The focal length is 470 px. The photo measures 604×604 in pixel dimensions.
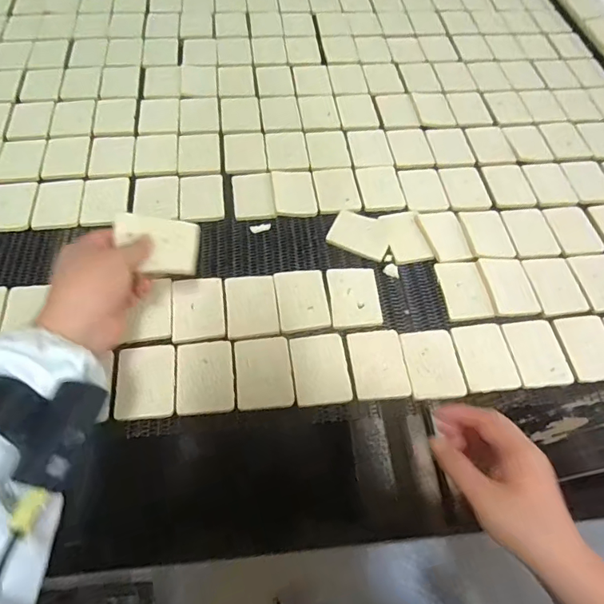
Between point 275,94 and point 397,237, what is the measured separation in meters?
0.33

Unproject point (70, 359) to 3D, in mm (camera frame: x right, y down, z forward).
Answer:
(-163, 40, 331)

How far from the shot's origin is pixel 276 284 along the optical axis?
554 mm

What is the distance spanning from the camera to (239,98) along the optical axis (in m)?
0.74

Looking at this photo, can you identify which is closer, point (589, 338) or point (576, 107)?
point (589, 338)

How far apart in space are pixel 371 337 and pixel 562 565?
0.857 feet

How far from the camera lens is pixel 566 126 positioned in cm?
73.4

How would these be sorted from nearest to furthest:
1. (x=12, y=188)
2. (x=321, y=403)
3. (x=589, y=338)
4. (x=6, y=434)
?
(x=6, y=434) < (x=321, y=403) < (x=589, y=338) < (x=12, y=188)

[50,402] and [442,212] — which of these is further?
[442,212]

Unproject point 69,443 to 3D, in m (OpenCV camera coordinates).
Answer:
(-0.152, 0.093, 0.306)

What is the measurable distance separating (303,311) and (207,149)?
30.3 centimetres

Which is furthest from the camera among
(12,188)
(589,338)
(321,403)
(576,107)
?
(576,107)

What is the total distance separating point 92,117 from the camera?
27.57 inches

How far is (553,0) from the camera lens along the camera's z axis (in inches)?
36.24

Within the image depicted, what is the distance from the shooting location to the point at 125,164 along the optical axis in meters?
0.65

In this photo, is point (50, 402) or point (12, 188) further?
point (12, 188)

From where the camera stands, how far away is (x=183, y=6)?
874 mm

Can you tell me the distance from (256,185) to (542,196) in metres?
0.40

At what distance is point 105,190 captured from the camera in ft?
2.05

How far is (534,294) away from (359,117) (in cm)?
37.3

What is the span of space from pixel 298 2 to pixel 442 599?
100.0cm

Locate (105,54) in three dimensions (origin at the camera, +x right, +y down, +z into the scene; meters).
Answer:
(-0.332, -0.416, 0.788)

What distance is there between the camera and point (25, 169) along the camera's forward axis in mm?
640
